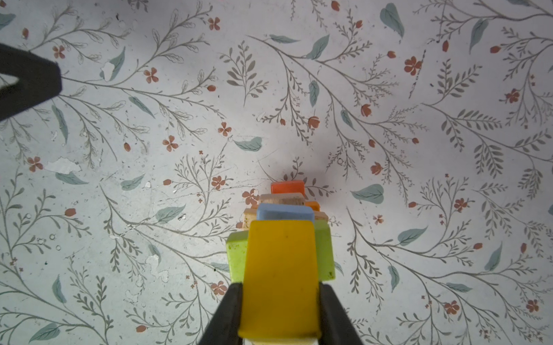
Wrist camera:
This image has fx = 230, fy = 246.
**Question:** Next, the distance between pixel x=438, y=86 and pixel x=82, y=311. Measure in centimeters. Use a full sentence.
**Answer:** Going straight from pixel x=438, y=86 to pixel x=82, y=311 covers 42.3 cm.

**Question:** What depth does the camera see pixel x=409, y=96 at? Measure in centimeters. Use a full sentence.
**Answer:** The z-distance from the camera to pixel x=409, y=96 is 22.3 cm.

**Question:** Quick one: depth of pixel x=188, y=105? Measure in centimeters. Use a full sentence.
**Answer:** Along the camera's viewing axis, pixel x=188, y=105 is 22.2 cm out.

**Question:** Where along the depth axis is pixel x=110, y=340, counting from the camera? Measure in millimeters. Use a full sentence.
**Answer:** Looking through the camera, pixel x=110, y=340 is about 246 mm away.

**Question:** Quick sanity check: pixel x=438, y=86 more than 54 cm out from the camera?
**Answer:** No.

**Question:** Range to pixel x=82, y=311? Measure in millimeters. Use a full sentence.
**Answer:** From where the picture was taken, pixel x=82, y=311 is about 242 mm away.

